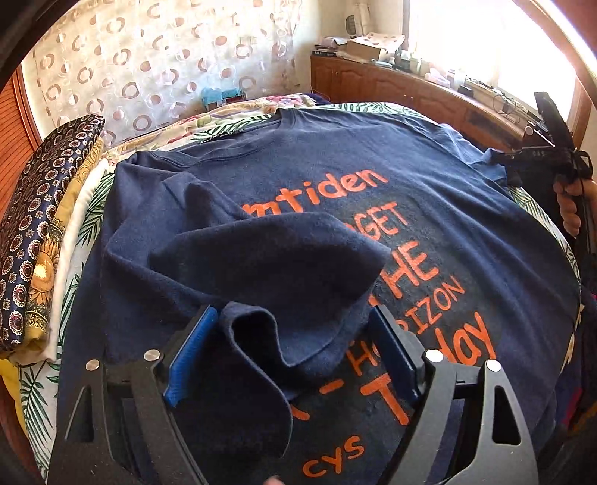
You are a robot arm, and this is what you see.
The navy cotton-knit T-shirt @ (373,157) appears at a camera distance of 8 in.
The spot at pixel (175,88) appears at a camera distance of 49 in.
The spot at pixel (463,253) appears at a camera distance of 5 in.
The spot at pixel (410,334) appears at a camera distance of 3 in.
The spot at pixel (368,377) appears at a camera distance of 4 in.
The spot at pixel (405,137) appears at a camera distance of 10 in.
